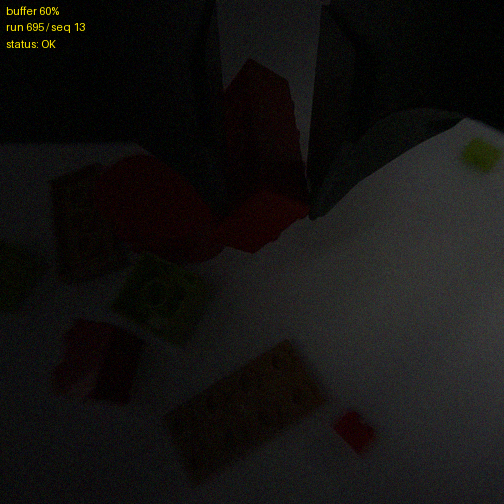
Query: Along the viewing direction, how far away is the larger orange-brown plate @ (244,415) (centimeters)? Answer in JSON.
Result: {"answer_cm": 17.2}
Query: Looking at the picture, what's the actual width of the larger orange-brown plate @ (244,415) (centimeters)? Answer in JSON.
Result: {"answer_cm": 3.1}
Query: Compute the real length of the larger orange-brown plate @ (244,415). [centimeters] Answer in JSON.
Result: {"answer_cm": 6.3}
